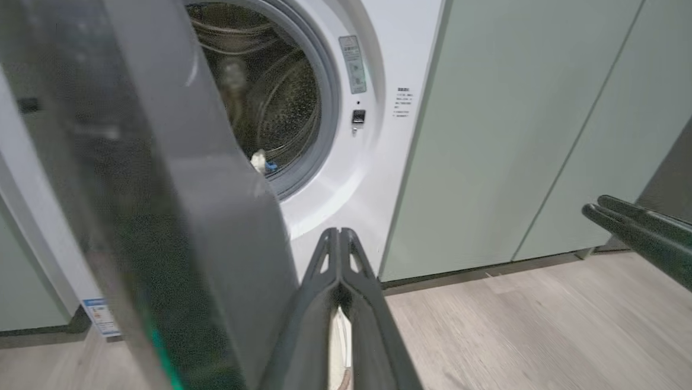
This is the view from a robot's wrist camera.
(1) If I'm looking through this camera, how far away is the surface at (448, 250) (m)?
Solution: Roughly 0.728 m from the viewpoint.
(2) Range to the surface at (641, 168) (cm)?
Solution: Maybe 80.8 cm.
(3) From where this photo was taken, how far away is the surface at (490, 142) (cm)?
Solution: About 56.7 cm from the camera.
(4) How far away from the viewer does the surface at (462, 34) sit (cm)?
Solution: Depth: 42.8 cm.
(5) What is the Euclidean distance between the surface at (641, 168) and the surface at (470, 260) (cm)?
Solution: ~57.0 cm
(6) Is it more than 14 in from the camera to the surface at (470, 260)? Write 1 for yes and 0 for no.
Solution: 1
